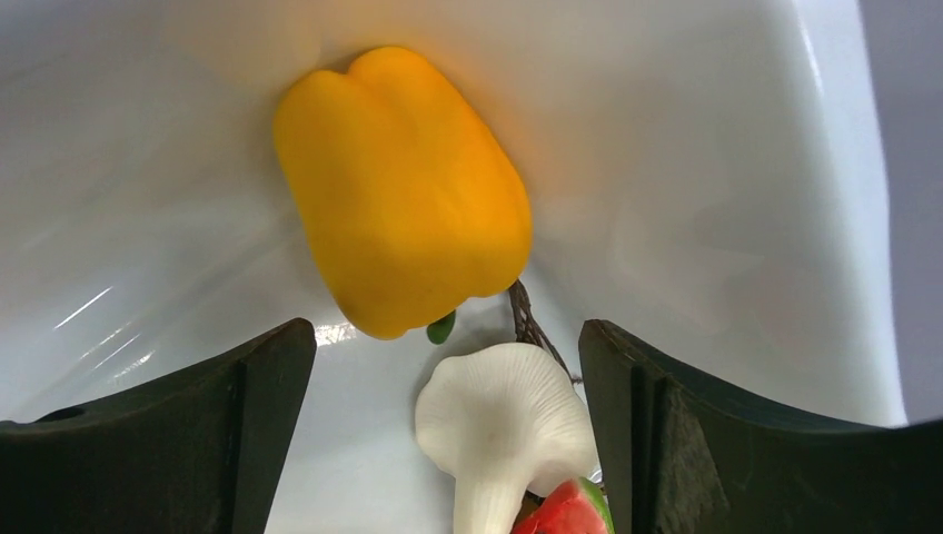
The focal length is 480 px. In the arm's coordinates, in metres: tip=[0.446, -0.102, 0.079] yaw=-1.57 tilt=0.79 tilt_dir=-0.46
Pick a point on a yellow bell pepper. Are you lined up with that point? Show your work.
Yellow bell pepper: at (410, 195)
Where the gripper would land if it went straight down: (440, 324)
Error right in the picture ≈ -0.008 m
Error up in the picture ≈ 0.040 m
Picture right, in the arm's axes = (cos(yaw), sin(yaw)) = (cos(-1.57), sin(-1.57)) = (0.001, -1.000)
Picture up, in the arm's axes = (-sin(yaw), cos(yaw)) = (1.000, 0.001)
Move = error right · picture right + error up · picture up = -0.008 · (0.001, -1.000) + 0.040 · (1.000, 0.001) = (0.040, 0.008) m
Goal = tip + move = (0.446, -0.102) + (0.040, 0.008) = (0.486, -0.094) m
Distance to move = √(0.040² + 0.008²) = 0.041 m
Lined up (within 0.02 m)? 0.041 ≥ 0.02, so no
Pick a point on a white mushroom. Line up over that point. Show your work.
White mushroom: at (502, 416)
Where the gripper would land if it went straight down: (440, 324)
Error right in the picture ≈ 0.034 m
Error up in the picture ≈ -0.049 m
Picture right, in the arm's axes = (cos(yaw), sin(yaw)) = (cos(-1.57), sin(-1.57)) = (0.001, -1.000)
Picture up, in the arm's axes = (-sin(yaw), cos(yaw)) = (1.000, 0.001)
Move = error right · picture right + error up · picture up = 0.034 · (0.001, -1.000) + (-0.049) · (1.000, 0.001) = (-0.049, -0.034) m
Goal = tip + move = (0.446, -0.102) + (-0.049, -0.034) = (0.397, -0.136) m
Distance to move = √((-0.049)² + (-0.034)²) = 0.060 m
Lined up already (within 0.02 m)? 0.060 ≥ 0.02, so no
